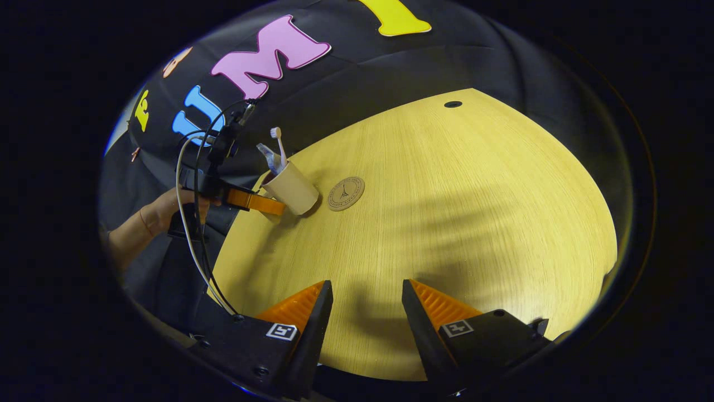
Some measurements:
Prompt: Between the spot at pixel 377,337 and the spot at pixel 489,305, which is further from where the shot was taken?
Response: spot at pixel 377,337

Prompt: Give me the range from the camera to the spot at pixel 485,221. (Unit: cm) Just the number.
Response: 17.0

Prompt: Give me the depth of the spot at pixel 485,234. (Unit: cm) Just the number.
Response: 16.2

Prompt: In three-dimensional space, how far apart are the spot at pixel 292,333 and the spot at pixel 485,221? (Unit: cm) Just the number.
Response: 21.7

